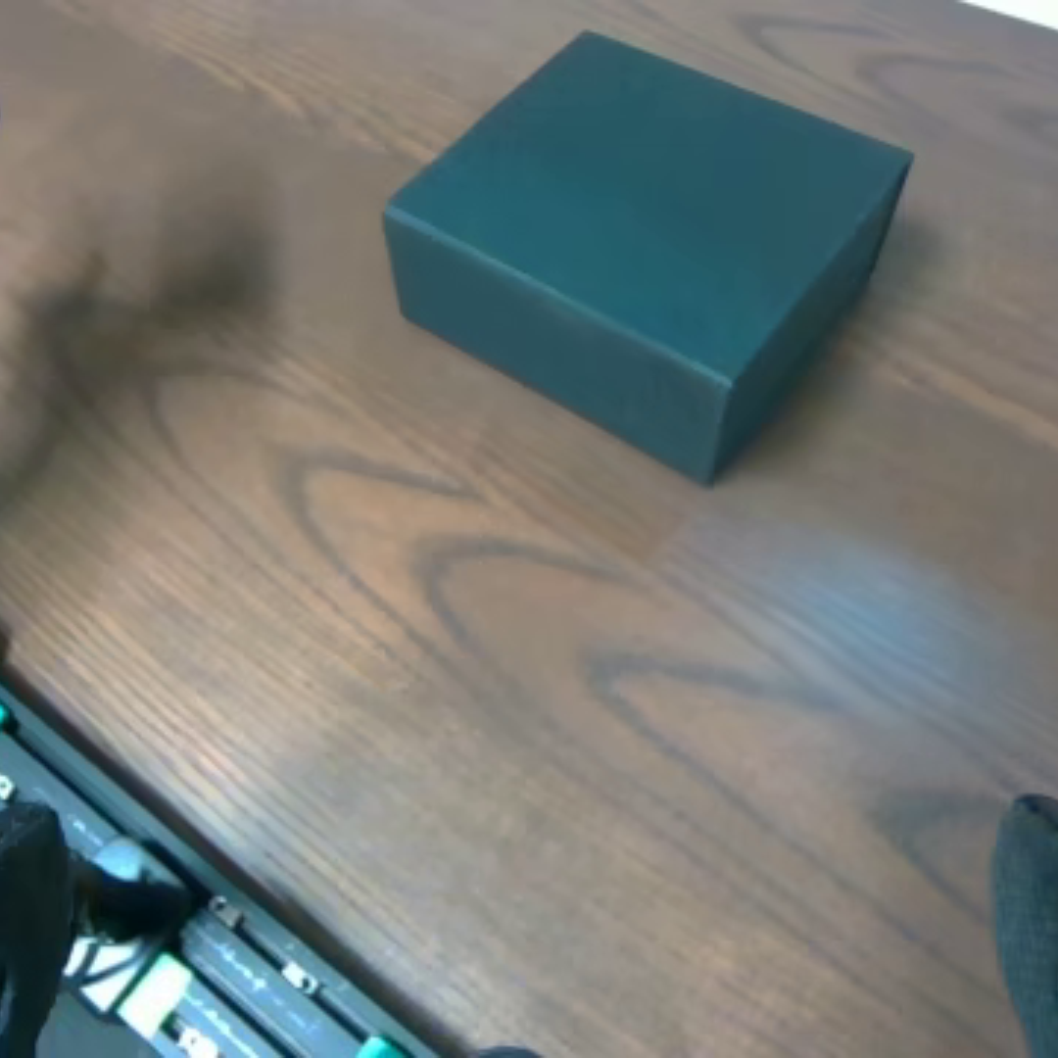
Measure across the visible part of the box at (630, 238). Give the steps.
True span: about 19.0 cm
Edges: (544, 392), (718, 81)
Span in pixels = sqrt((718 - 544)^2 + (392 - 81)^2) = 356 px
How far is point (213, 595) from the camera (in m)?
0.463
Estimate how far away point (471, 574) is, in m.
0.460
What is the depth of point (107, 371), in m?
0.538
